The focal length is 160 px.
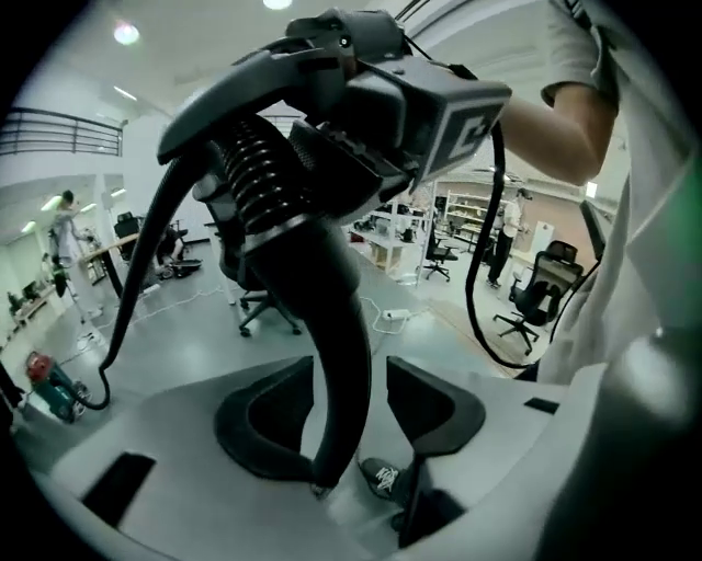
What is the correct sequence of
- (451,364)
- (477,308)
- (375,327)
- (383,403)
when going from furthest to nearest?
1. (477,308)
2. (375,327)
3. (451,364)
4. (383,403)

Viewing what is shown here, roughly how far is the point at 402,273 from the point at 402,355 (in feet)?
5.91

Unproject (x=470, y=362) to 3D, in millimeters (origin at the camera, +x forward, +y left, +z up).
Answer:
(944, -842, -601)

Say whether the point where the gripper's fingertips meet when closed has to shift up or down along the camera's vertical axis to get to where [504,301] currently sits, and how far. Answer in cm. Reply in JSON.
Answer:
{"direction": "down", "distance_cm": 33.7}

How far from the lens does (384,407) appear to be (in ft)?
2.33

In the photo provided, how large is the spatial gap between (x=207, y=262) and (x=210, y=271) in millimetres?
513

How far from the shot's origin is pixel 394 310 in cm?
140.6

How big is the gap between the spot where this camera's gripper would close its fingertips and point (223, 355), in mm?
1269

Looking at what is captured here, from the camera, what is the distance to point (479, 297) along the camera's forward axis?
2.15 metres

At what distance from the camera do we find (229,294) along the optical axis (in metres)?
1.36

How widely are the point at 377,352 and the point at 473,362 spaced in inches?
27.58

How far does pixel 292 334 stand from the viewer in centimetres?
114.7

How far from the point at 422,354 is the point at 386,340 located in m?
0.27

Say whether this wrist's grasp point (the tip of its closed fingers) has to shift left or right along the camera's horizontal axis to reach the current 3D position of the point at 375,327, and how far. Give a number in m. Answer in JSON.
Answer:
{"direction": "right", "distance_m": 0.191}

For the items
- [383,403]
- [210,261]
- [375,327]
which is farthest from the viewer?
[210,261]

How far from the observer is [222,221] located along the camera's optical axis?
30.07 inches

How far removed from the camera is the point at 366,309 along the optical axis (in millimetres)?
1471

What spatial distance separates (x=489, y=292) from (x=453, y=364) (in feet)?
7.22

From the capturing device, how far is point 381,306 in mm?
1512

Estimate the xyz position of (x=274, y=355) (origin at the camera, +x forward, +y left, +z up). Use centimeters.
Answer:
(96.8, 49.2, -51.3)

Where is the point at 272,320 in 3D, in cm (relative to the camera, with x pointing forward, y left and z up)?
(126.9, 63.9, -35.9)

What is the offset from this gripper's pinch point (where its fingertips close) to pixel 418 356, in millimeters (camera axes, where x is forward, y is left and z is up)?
(893, -448, -482)

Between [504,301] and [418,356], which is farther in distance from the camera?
[504,301]

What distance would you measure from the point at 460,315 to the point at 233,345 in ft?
7.11

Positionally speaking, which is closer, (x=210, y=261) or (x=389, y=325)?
(x=389, y=325)

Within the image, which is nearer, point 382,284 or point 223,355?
point 223,355

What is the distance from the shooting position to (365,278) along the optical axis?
2.02 metres
